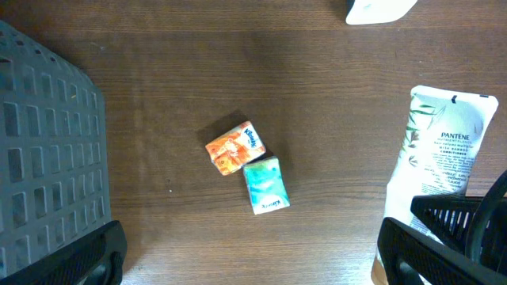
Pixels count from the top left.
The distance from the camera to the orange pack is 0.375 m.
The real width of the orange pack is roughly 0.052 m.
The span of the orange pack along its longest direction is 0.075 m.
